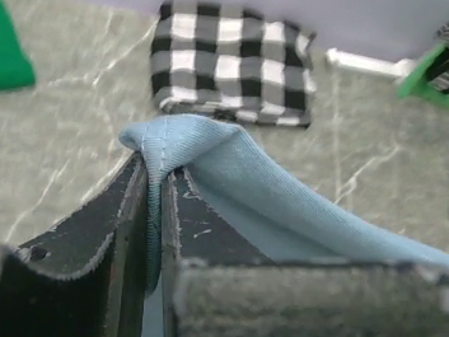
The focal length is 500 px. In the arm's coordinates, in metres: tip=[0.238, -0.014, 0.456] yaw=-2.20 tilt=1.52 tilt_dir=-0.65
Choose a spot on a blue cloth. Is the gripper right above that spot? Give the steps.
Blue cloth: at (294, 223)
Spot straight below the gripper: (157, 164)
Error right in the picture ≈ 0.042 m
Error up in the picture ≈ -0.014 m
Picture right, in the arm's axes = (cos(yaw), sin(yaw)) = (cos(-2.20), sin(-2.20)) = (-0.589, -0.808)
Picture up, in the arm's axes = (-sin(yaw), cos(yaw)) = (0.808, -0.589)
Move = error right × picture right + error up × picture up = 0.042 × (-0.589, -0.808) + (-0.014) × (0.808, -0.589) = (-0.036, -0.026) m
New position = tip + move = (0.238, -0.014) + (-0.036, -0.026) = (0.202, -0.040) m
Distance to move = √((-0.036)² + (-0.026)²) = 0.044 m
Lined up (within 0.02 m)? 0.044 ≥ 0.02, so no
